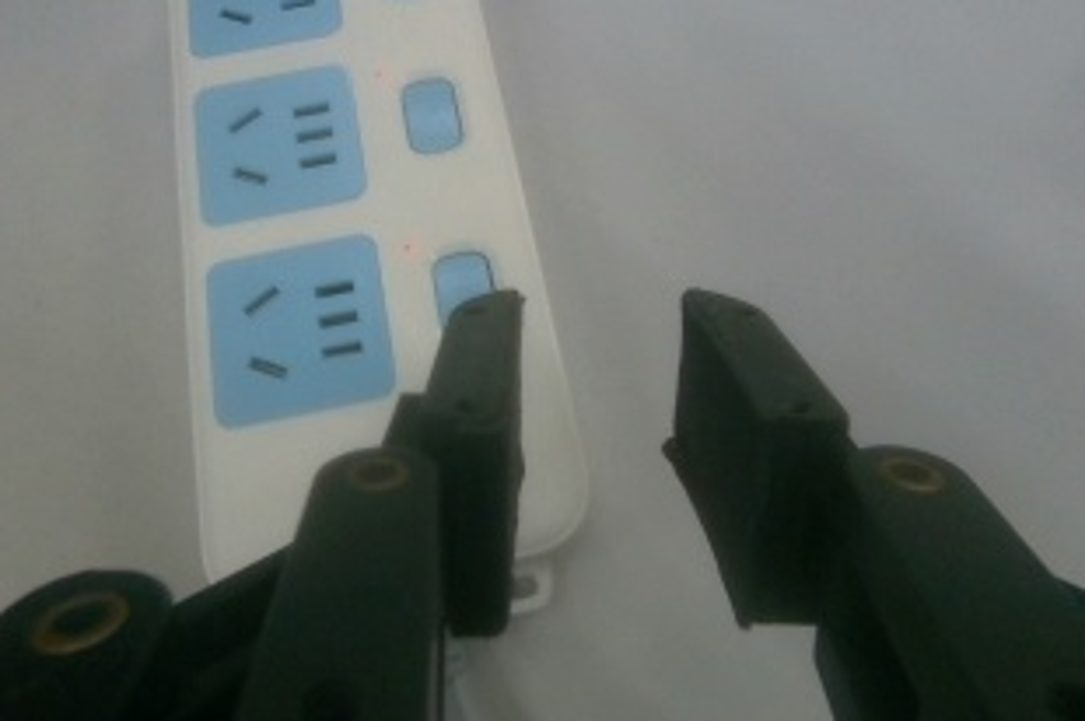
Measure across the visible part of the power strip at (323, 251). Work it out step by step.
Actual size: about 6.9 cm
Edges: (187, 261), (529, 236)
Apparent size = sqrt((529 - 187)^2 + (261 - 236)^2) = 343 px
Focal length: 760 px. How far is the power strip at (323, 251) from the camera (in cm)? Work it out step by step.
Distance from the camera = focal length * actual size / apparent size = 760 * 6.9 / 343 = 15.3 cm
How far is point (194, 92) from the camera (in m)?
0.165
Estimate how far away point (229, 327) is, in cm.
14.7
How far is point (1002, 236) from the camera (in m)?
0.184
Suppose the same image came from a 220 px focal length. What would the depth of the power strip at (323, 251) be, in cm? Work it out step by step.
Distance from the camera = focal length * actual size / apparent size = 220 * 6.9 / 343 = 4.4 cm
